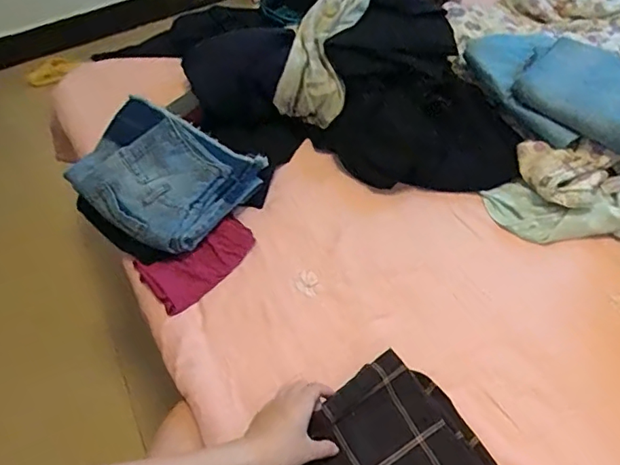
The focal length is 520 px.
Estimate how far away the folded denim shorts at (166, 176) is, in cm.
82.5
